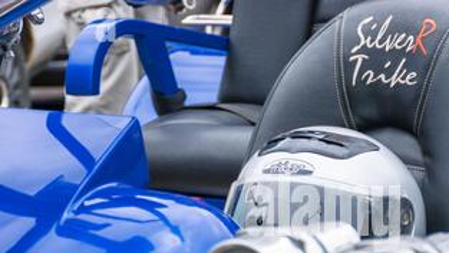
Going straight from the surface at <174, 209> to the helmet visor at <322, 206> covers 0.38 meters.
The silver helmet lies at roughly 2.40 meters from the camera.
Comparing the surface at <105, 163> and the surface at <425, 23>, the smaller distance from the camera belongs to the surface at <105, 163>.
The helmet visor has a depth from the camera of 2.40 meters.
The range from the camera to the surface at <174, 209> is 2.06 meters.
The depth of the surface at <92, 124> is 2.22 meters.
